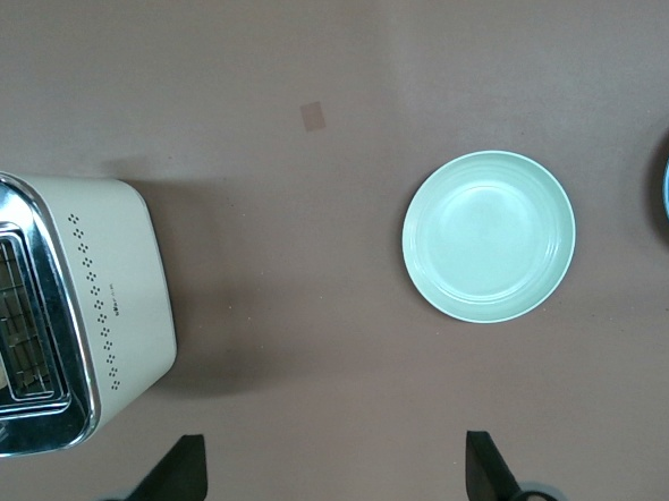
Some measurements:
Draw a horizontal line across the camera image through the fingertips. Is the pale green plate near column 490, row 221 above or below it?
above

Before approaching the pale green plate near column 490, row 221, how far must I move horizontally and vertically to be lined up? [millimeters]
right 156 millimeters and up 96 millimeters

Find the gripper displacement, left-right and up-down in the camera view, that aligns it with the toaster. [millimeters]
left 235 millimeters and up 2 millimeters

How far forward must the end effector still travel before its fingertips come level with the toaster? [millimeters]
218 millimeters

